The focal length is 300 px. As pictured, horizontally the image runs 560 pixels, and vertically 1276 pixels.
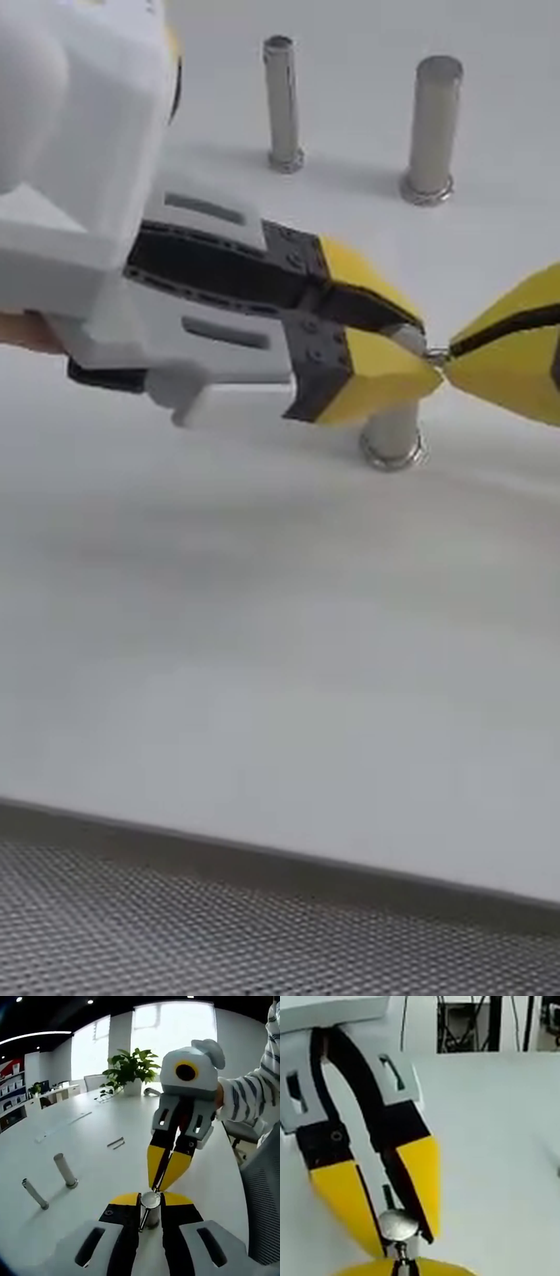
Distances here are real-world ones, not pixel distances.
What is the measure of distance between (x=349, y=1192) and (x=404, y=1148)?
33 millimetres

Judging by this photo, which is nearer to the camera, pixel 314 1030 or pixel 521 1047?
pixel 314 1030

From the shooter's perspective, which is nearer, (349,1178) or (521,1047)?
(349,1178)

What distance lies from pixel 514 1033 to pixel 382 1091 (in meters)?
2.00

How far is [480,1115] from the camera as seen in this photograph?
34.4cm

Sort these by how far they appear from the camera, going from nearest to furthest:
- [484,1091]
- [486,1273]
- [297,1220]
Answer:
[486,1273] < [297,1220] < [484,1091]

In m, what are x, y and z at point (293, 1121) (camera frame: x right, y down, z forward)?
(-0.059, -0.006, 0.129)

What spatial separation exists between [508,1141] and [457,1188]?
90 millimetres

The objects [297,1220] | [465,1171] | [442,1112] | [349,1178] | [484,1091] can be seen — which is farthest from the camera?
[484,1091]

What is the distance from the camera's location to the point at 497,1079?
0.43 metres

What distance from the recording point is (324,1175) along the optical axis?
123 mm

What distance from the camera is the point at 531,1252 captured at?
18.7 centimetres

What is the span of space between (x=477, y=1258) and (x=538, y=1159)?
0.425 ft

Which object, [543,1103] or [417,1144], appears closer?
[417,1144]

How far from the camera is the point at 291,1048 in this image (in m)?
0.14

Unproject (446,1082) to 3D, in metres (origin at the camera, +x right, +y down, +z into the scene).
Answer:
(0.039, -0.076, 0.420)

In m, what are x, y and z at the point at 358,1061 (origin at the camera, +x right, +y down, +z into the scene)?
(-0.033, -0.041, 0.157)

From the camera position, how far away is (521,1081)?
43.3cm

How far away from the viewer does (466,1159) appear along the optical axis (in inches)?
10.82

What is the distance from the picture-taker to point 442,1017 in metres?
2.01

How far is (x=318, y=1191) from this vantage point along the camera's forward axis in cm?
12.2

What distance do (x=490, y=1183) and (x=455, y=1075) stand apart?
0.24 meters

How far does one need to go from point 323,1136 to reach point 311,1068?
39 millimetres
